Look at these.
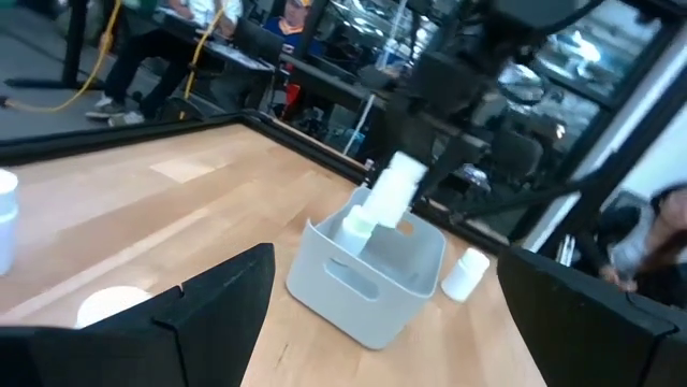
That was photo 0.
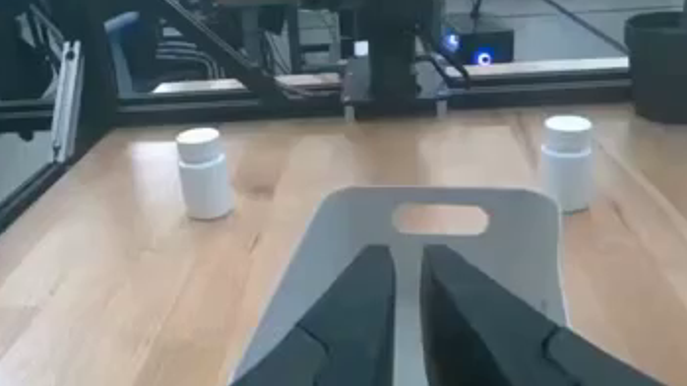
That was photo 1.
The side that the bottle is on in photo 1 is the left.
